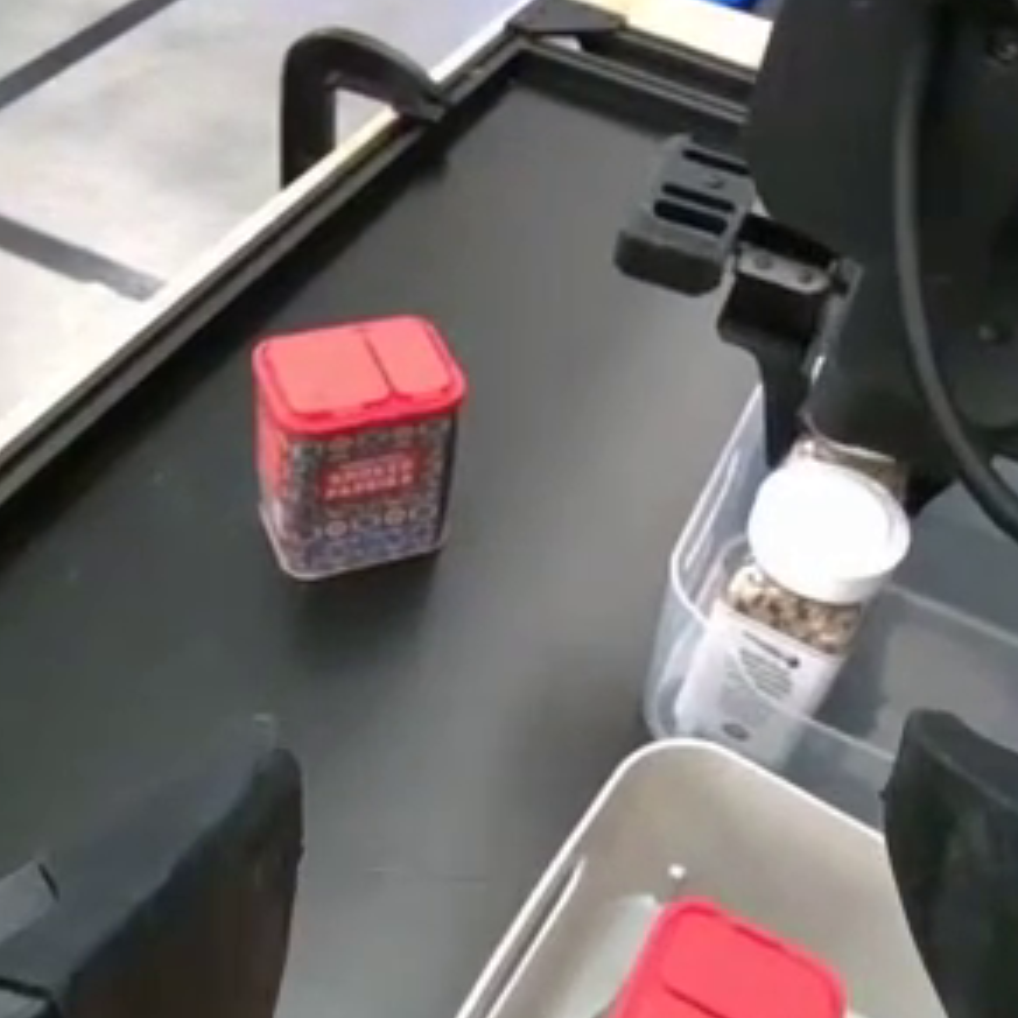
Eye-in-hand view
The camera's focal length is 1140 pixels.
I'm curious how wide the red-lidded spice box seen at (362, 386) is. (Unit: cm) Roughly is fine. I'd estimate 7 cm.
